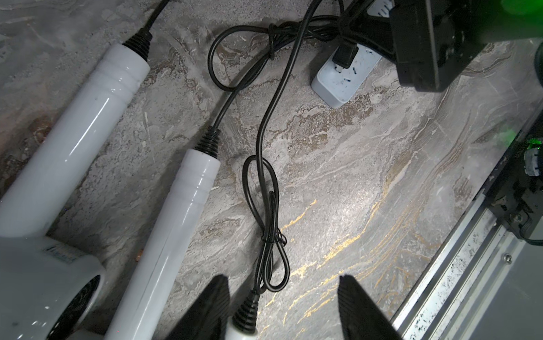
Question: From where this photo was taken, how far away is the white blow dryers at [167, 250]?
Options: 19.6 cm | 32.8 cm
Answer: 19.6 cm

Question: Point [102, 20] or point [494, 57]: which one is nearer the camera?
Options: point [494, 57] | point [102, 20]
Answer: point [102, 20]

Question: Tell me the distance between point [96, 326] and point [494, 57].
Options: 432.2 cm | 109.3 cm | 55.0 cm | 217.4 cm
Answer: 55.0 cm

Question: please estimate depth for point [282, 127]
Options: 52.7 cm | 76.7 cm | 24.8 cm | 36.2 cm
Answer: 24.8 cm

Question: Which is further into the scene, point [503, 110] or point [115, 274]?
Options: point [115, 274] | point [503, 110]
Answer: point [503, 110]

